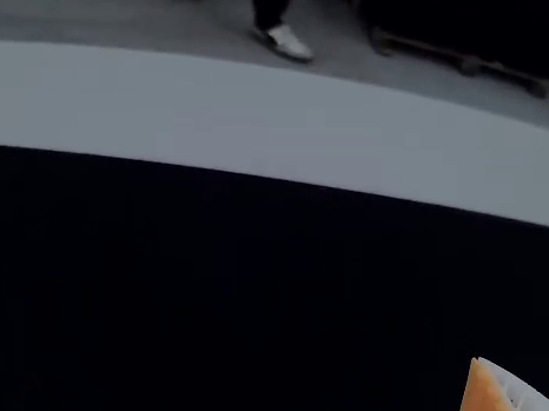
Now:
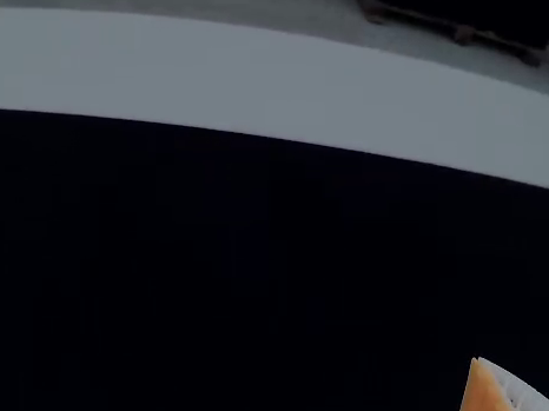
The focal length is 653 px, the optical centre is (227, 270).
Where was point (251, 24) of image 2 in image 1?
[260, 55]
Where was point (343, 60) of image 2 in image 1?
[354, 100]
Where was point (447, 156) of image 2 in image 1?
[455, 196]
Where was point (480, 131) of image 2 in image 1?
[488, 170]
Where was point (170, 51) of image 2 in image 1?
[185, 90]
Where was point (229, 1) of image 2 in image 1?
[238, 32]
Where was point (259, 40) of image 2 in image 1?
[273, 79]
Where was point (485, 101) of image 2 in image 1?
[493, 140]
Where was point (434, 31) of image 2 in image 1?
[441, 62]
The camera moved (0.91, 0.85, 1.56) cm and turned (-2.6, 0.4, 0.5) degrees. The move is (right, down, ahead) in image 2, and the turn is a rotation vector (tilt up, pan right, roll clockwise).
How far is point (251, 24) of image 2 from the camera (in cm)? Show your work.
In image 1: (260, 55)
Lens distortion: too large to triangulate
Depth by eye ≈ 244.9 cm
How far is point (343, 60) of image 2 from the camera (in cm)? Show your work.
In image 1: (354, 100)
Lens distortion: too large to triangulate
Depth by eye ≈ 75.0 cm
